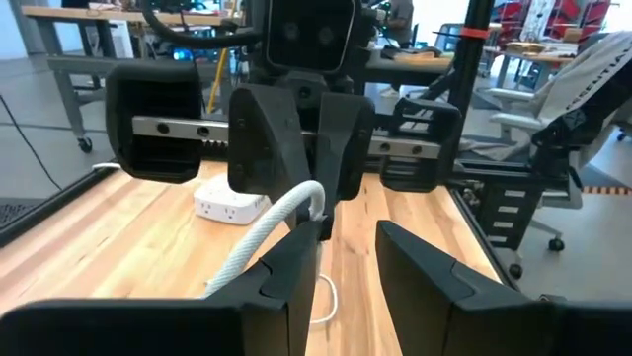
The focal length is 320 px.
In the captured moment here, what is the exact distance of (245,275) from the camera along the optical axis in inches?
2.66

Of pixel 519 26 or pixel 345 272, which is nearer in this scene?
pixel 345 272

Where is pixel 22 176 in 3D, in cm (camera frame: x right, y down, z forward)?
(-208.3, -3.3, 222.5)

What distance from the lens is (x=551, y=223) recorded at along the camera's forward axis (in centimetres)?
179.2

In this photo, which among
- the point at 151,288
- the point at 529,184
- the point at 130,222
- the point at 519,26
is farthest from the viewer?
the point at 519,26

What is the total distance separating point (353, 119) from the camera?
0.169 meters

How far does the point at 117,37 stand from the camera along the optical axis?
2750 millimetres

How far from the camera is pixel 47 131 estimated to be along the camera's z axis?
2.953 metres

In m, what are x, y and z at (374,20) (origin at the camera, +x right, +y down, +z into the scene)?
(0.031, -0.090, 0.178)

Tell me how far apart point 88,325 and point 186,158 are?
17.1 centimetres

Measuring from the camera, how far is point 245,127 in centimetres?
16.6

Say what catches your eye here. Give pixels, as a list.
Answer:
- USB cable (275, 220)

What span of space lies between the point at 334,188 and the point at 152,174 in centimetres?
11.5

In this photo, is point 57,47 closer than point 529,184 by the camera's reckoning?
No

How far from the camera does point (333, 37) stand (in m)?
0.182

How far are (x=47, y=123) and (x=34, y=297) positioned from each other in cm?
346.5

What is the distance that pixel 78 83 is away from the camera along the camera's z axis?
2700 mm

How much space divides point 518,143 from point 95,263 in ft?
4.974
